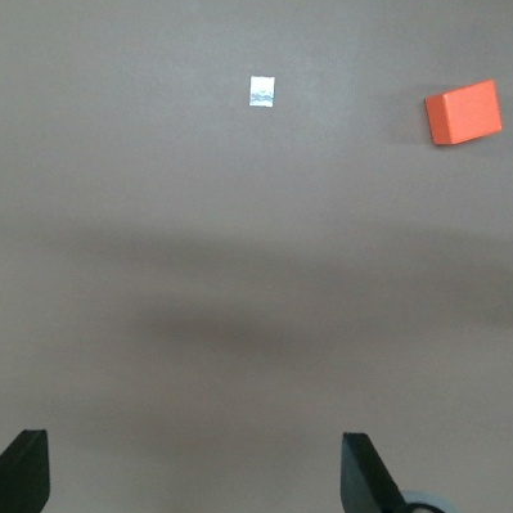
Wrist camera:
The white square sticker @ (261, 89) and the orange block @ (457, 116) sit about 19.0 cm from each other.
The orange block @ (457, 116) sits 46.5 cm from the camera.
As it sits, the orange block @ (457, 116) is 5.0 cm tall.
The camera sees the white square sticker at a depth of 51.0 cm.
